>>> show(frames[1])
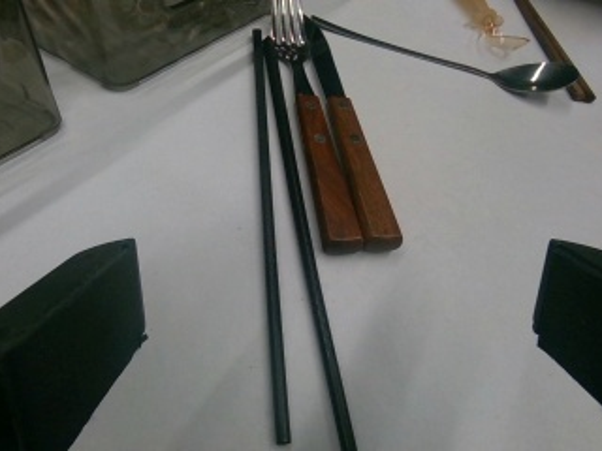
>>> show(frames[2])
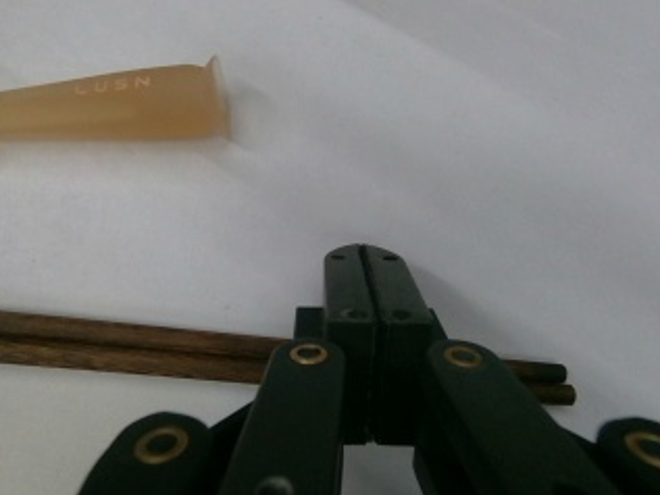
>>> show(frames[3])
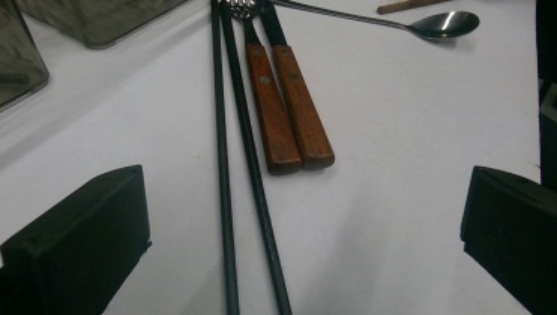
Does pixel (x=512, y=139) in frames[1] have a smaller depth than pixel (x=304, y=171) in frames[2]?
No

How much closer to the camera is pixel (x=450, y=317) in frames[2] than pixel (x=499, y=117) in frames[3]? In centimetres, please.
9.9cm

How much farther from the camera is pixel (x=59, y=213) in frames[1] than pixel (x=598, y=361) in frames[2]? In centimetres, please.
4.2cm

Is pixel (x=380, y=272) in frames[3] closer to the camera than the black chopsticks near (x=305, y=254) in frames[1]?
Yes

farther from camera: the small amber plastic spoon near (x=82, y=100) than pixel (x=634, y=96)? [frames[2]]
No

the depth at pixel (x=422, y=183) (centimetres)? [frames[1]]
20.6cm

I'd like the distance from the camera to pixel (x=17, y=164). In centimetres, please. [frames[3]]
14.6cm

